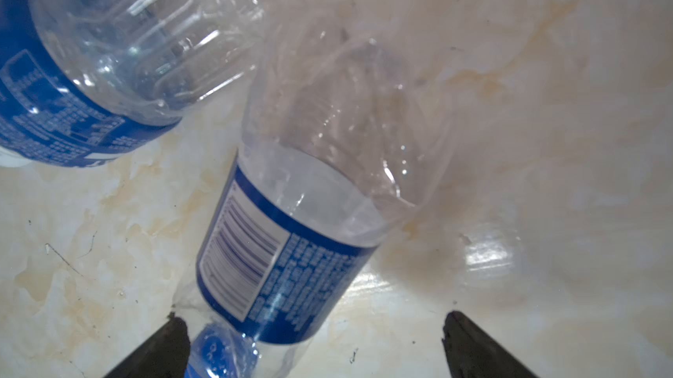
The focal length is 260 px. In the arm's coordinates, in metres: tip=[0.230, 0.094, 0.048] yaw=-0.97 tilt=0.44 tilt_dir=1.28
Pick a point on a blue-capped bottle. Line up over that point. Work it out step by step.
Blue-capped bottle: at (288, 254)
Going straight down, the gripper lands at: (312, 327)
Error right in the picture ≈ -0.002 m
Error up in the picture ≈ 0.033 m
Picture right, in the arm's axes = (cos(yaw), sin(yaw)) = (cos(-0.97), sin(-0.97)) = (0.565, -0.825)
Picture up, in the arm's axes = (-sin(yaw), cos(yaw)) = (0.825, 0.565)
Move = error right × picture right + error up × picture up = -0.002 × (0.565, -0.825) + 0.033 × (0.825, 0.565) = (0.026, 0.020) m
Goal = tip + move = (0.230, 0.094) + (0.026, 0.020) = (0.256, 0.114) m
Length of the move = √(0.026² + 0.020²) = 0.033 m
Lined up before the move (within 0.02 m)? 0.033 ≥ 0.02, so no
